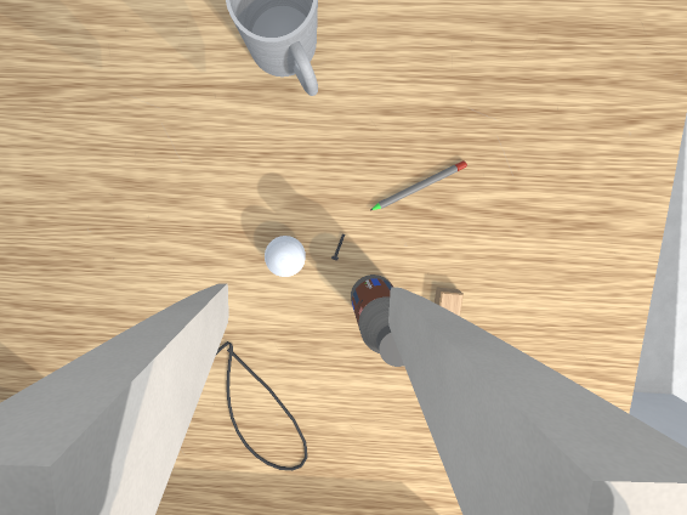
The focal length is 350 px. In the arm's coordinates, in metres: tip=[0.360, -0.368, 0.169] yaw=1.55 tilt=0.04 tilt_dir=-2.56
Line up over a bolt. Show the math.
Bolt: at (338, 249)
Where the gripper would land: (311, 223)
Error right in the picture ≈ 0.030 m
Error up in the picture ≈ -0.026 m
Picture right, in the arm's axes = (cos(yaw), sin(yaw)) = (cos(1.55), sin(1.55)) = (0.021, 1.000)
Picture up, in the arm's axes = (-sin(yaw), cos(yaw)) = (-1.000, 0.021)
Move = error right × picture right + error up × picture up = 0.030 × (0.021, 1.000) + (-0.026) × (-1.000, 0.021) = (0.027, 0.029) m
New position = tip + move = (0.360, -0.368) + (0.027, 0.029) = (0.387, -0.339) m
Length of the move = √(0.027² + 0.029²) = 0.040 m
Lined up to begin with (within 0.02 m)? 0.040 ≥ 0.02, so no
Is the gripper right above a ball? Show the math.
Ball: at (284, 256)
Where the gripper would land: (311, 223)
Error right in the picture ≈ -0.025 m
Error up in the picture ≈ -0.028 m
Picture right, in the arm's axes = (cos(yaw), sin(yaw)) = (cos(1.55), sin(1.55)) = (0.021, 1.000)
Picture up, in the arm's axes = (-sin(yaw), cos(yaw)) = (-1.000, 0.021)
Move = error right × picture right + error up × picture up = -0.025 × (0.021, 1.000) + (-0.028) × (-1.000, 0.021) = (0.027, -0.026) m
New position = tip + move = (0.360, -0.368) + (0.027, -0.026) = (0.387, -0.394) m
Length of the move = √(0.027² + (-0.026)²) = 0.037 m
Lined up (within 0.02 m)? 0.037 ≥ 0.02, so no
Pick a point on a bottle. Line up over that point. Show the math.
Bottle: at (375, 316)
Where the gripper would land: (311, 223)
Error right in the picture ≈ 0.057 m
Error up in the picture ≈ -0.065 m
Picture right, in the arm's axes = (cos(yaw), sin(yaw)) = (cos(1.55), sin(1.55)) = (0.021, 1.000)
Picture up, in the arm's axes = (-sin(yaw), cos(yaw)) = (-1.000, 0.021)
Move = error right × picture right + error up × picture up = 0.057 × (0.021, 1.000) + (-0.065) × (-1.000, 0.021) = (0.066, 0.056) m
New position = tip + move = (0.360, -0.368) + (0.066, 0.056) = (0.426, -0.312) m
Length of the move = √(0.066² + 0.056²) = 0.087 m
Lined up to begin with (within 0.02 m)? 0.087 ≥ 0.02, so no
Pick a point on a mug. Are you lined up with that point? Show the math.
Mug: at (276, 9)
Where the gripper would land: (311, 223)
Error right in the picture ≈ -0.041 m
Error up in the picture ≈ 0.215 m
Picture right, in the arm's axes = (cos(yaw), sin(yaw)) = (cos(1.55), sin(1.55)) = (0.021, 1.000)
Picture up, in the arm's axes = (-sin(yaw), cos(yaw)) = (-1.000, 0.021)
Move = error right × picture right + error up × picture up = -0.041 × (0.021, 1.000) + 0.215 × (-1.000, 0.021) = (-0.216, -0.036) m
New position = tip + move = (0.360, -0.368) + (-0.216, -0.036) = (0.144, -0.404) m
Length of the move = √((-0.216)² + (-0.036)²) = 0.219 m
Lined up (within 0.02 m)? 0.219 ≥ 0.02, so no
